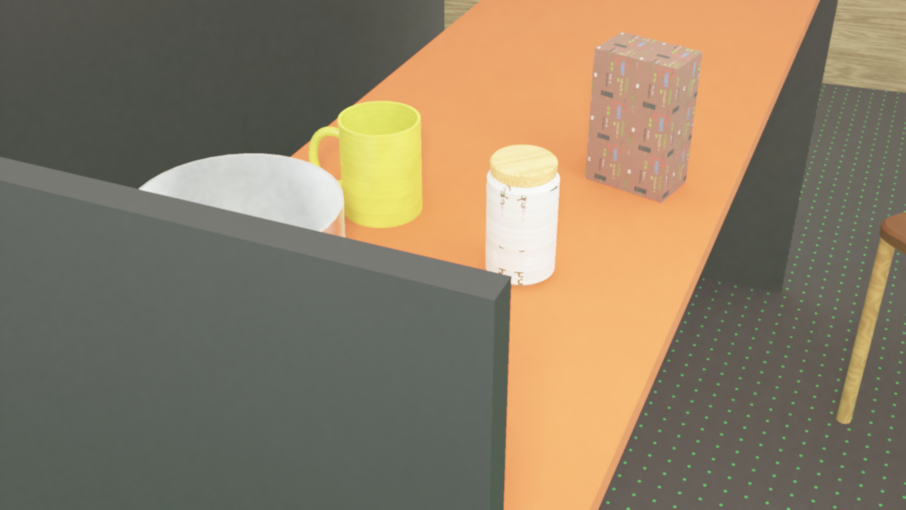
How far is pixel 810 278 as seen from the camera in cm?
264.8

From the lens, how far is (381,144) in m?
1.14

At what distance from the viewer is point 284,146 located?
2036 millimetres

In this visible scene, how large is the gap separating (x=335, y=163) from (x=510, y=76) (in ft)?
1.15

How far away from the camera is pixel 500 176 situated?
3.393 feet

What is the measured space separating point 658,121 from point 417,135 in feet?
0.87

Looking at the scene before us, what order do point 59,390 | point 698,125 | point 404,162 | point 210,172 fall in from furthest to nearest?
point 698,125 → point 404,162 → point 210,172 → point 59,390

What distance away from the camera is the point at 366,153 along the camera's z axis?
114.4cm

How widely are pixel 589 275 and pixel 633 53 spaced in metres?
0.26

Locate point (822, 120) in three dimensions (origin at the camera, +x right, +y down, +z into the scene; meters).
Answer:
(1.159, -0.423, 3.407)

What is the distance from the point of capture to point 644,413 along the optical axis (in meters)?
2.23

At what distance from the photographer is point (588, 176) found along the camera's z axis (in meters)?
1.28

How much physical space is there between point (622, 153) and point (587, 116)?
0.676ft

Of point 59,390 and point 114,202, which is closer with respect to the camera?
point 114,202

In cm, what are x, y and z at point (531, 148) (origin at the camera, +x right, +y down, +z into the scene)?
(7.7, -10.5, 107.0)

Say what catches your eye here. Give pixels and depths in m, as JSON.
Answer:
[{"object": "box", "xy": [642, 115], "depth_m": 1.199}]

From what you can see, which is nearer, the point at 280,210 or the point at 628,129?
the point at 280,210

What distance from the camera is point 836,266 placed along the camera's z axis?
2.69 meters
